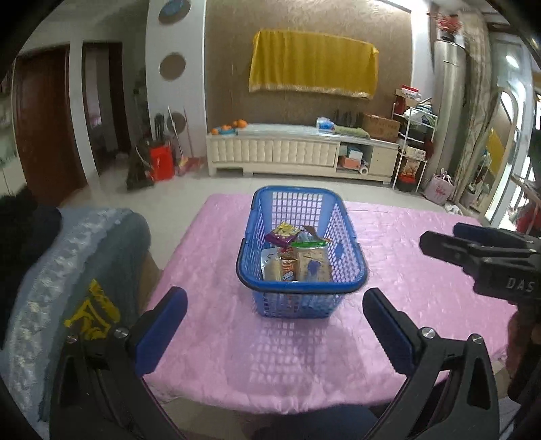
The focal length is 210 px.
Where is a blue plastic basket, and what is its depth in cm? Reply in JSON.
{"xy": [320, 208], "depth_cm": 45.3}
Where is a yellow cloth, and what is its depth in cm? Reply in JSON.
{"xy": [288, 60], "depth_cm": 131.6}
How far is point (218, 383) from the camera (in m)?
0.256
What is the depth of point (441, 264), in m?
0.438
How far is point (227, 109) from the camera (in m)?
1.715
